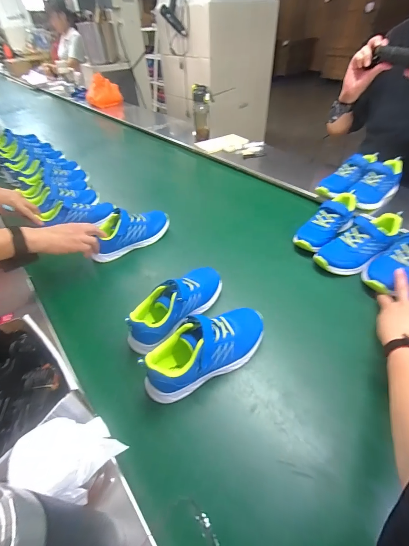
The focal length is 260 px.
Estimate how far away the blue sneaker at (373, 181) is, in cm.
74.6
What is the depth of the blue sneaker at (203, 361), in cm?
42.8
